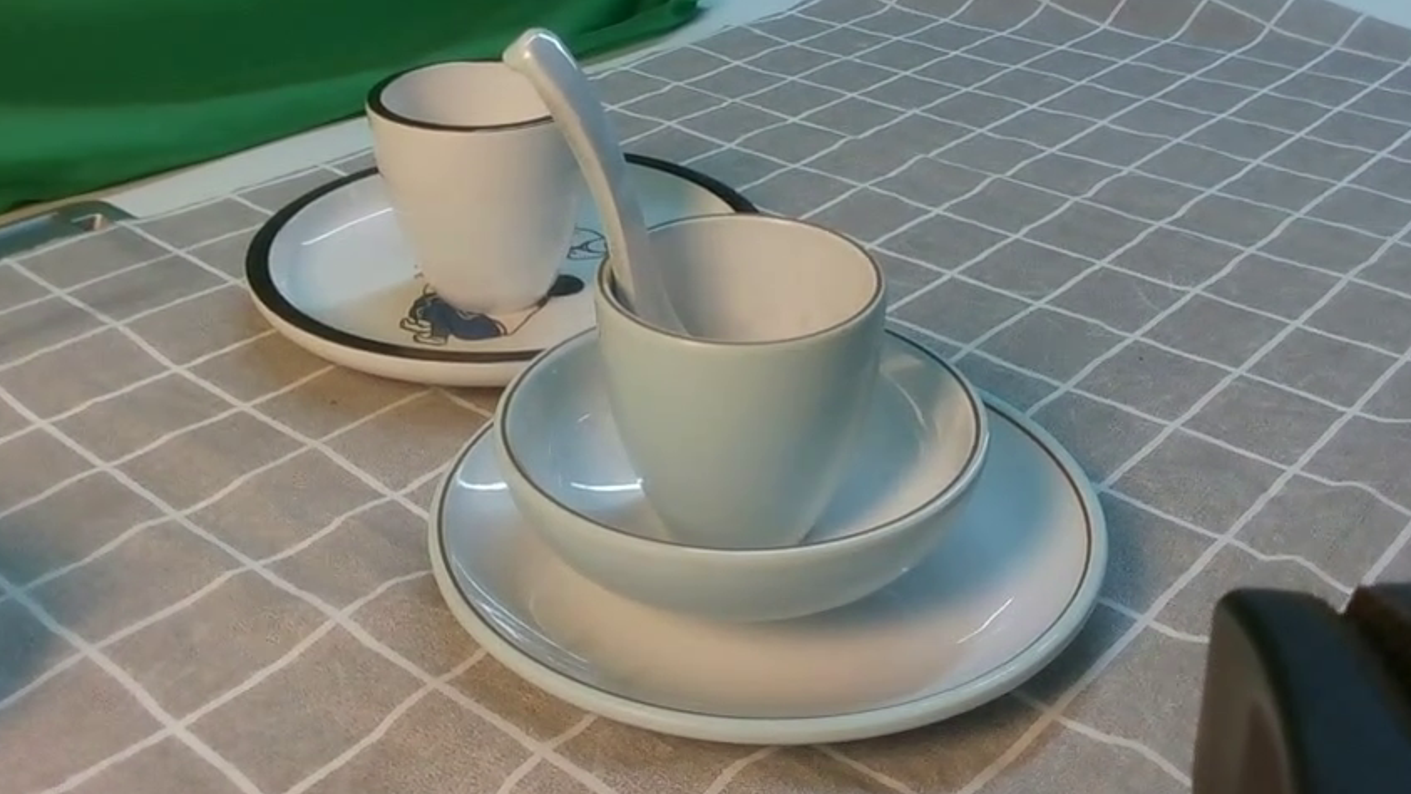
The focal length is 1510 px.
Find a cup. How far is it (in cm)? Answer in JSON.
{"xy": [738, 392], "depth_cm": 35.7}
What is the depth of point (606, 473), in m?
0.418
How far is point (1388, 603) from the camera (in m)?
0.111
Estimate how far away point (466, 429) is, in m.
0.484
